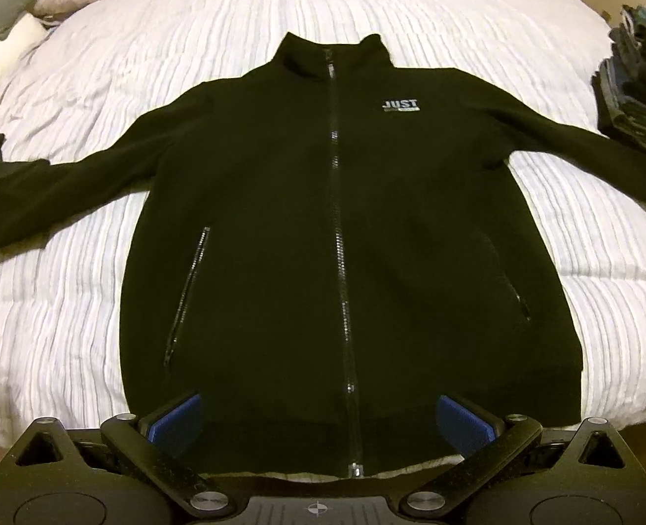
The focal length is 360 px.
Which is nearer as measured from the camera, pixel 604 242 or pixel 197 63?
pixel 604 242

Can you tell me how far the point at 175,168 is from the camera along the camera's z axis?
44.1 cm

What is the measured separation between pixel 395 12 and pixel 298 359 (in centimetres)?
74.7

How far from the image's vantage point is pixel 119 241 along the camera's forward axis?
15.91 inches

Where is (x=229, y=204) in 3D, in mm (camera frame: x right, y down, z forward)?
(-107, -68, 410)

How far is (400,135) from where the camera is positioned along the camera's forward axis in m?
0.453

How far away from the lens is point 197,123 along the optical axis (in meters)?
0.490

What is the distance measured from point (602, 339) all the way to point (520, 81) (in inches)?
18.87

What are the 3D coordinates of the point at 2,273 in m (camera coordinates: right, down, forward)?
(-0.492, -0.002, 0.401)

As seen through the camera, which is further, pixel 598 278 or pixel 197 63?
pixel 197 63

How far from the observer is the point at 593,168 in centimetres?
42.3

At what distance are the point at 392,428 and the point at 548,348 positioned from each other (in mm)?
171

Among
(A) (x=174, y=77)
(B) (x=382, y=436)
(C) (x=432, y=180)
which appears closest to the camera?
(B) (x=382, y=436)

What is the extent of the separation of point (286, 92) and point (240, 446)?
48.7cm

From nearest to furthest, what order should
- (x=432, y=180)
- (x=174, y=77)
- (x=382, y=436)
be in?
(x=382, y=436), (x=432, y=180), (x=174, y=77)

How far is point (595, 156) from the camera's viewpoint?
1.388 feet

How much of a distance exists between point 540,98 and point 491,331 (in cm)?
47.0

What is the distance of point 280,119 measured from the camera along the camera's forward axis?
19.03 inches

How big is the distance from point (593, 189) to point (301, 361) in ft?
1.499

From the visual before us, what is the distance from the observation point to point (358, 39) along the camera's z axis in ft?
1.969

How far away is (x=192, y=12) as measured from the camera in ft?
2.389

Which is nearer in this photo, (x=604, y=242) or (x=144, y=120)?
(x=604, y=242)

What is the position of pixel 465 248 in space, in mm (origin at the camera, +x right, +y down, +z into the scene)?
(149, -17, 363)
